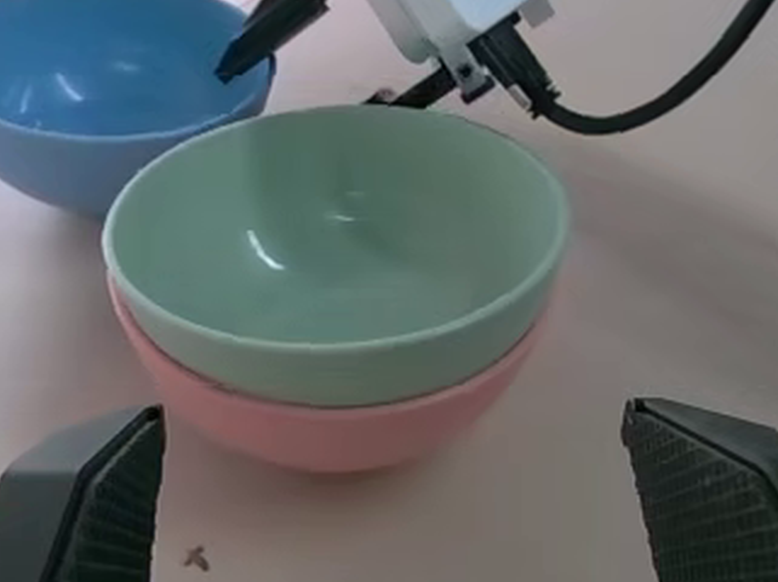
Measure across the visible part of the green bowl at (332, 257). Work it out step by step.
Real size ≈ 12.5 cm
Edges: (105, 257), (561, 257)
Size in the image = 561 − 105 = 456 px
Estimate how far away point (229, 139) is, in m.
0.322
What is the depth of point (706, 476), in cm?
8.5
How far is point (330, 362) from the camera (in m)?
0.231
